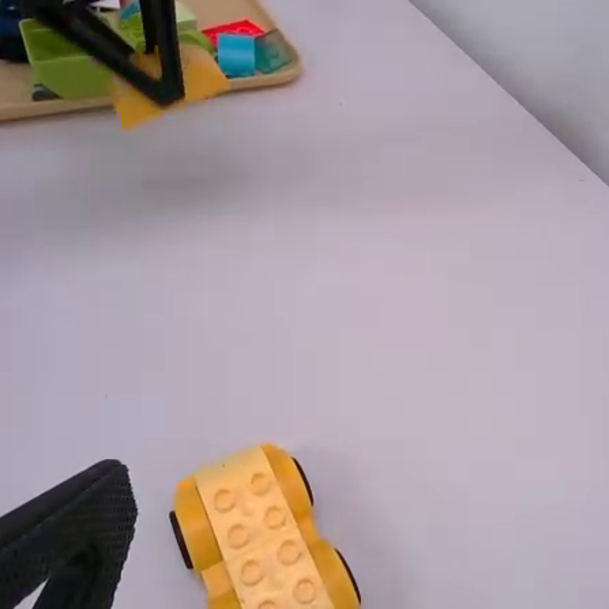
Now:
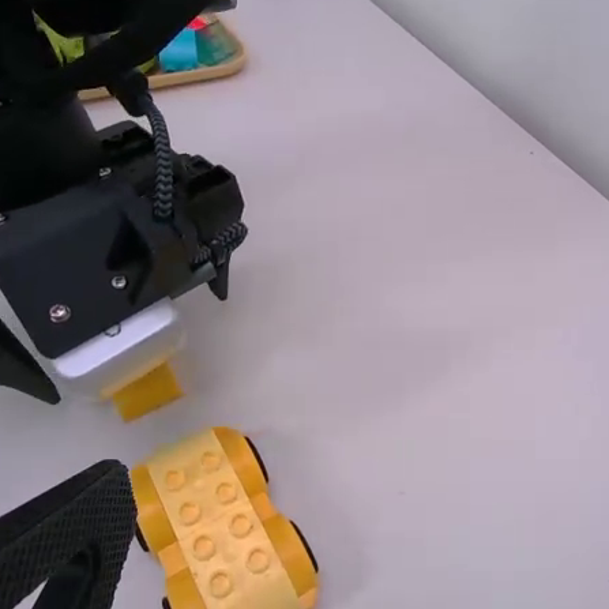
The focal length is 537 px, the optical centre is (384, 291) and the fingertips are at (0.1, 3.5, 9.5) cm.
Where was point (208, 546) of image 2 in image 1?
[256, 572]
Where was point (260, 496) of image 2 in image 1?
[306, 520]
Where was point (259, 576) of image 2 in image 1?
[306, 607]
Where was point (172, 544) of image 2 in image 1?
[216, 564]
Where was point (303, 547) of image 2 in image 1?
[347, 576]
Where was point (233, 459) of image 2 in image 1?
[282, 482]
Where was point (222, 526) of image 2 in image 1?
[270, 552]
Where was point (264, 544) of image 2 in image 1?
[312, 573]
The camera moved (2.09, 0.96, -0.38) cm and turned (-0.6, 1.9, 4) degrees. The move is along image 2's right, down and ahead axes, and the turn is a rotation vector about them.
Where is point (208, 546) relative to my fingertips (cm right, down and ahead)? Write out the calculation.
In image 1: (256, 572)
Lens distortion: small
Without the rotation = (256, 572) rotated by (0.6, -1.9, -4) degrees = (258, 576)
Shift in x = 258 - 208 = 50 px
Pixels from centre = 258 - 384 = -126 px
Depth = (focal length * move right - pixels from centre * move ahead) / shift = (537 * 2.09 - (-126) * (-0.38)) / 50 = (1122.33 - 47.88) / 50 = 1074.45 / 50 = 21.5 cm
Right of the camera ~ -7.1 cm
Down from the camera ~ 10.3 cm
Offset = (right, down, depth) - fingertips = (-7.1, 10.3, 21.5) - (0.1, 3.5, 9.5) = (-7.2, 6.8, 12.0) cm
Would closing now pinch that exact spot? no
